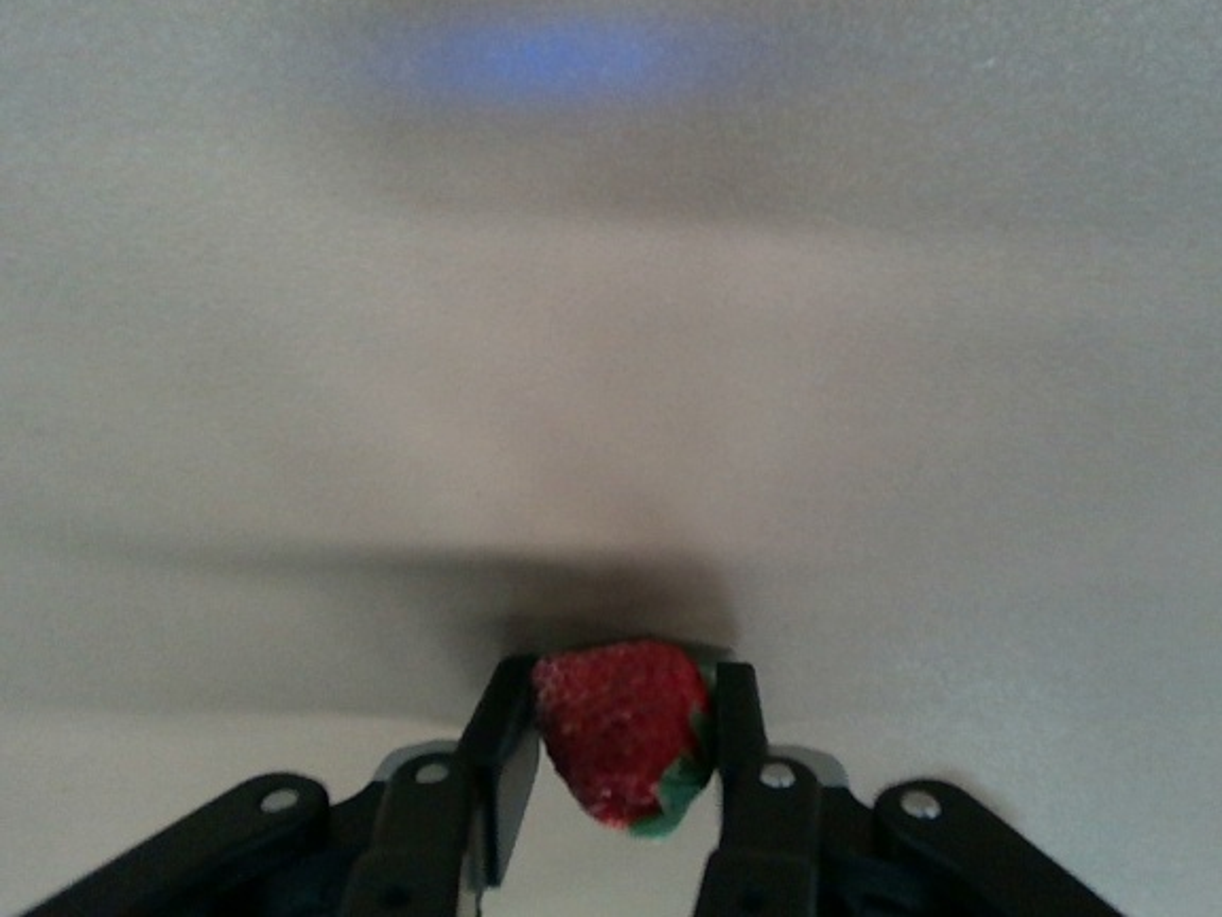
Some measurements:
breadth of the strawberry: 2.6 centimeters.
